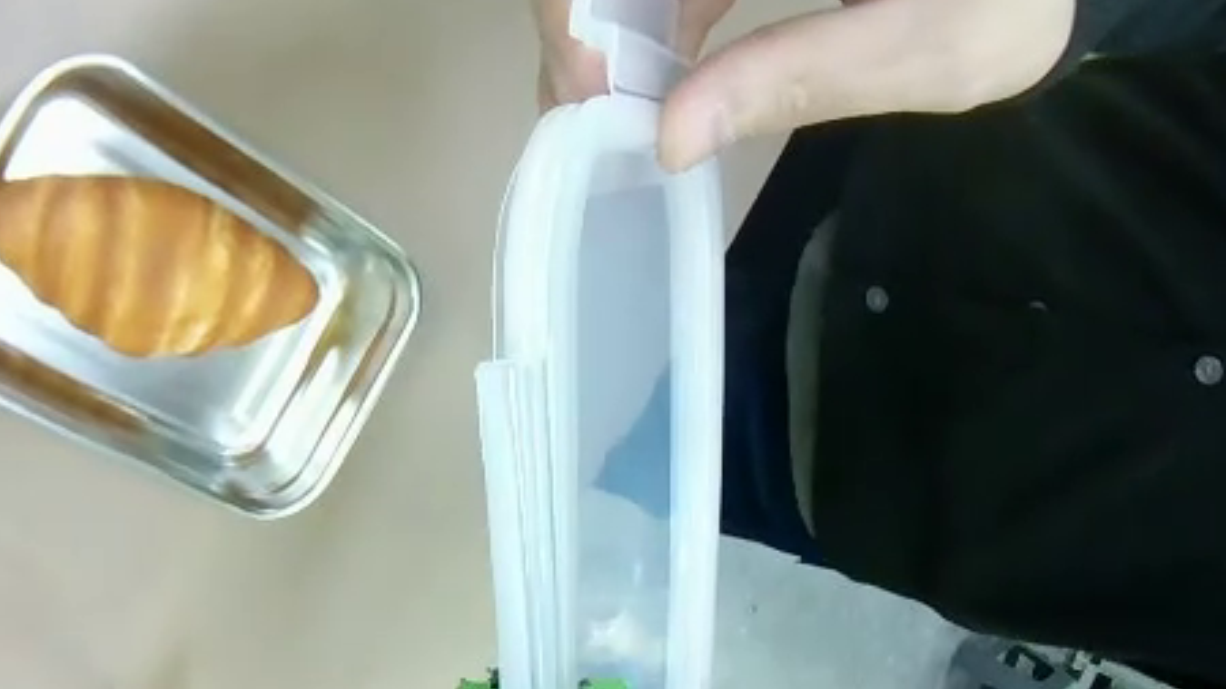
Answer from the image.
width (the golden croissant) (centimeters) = 6.6
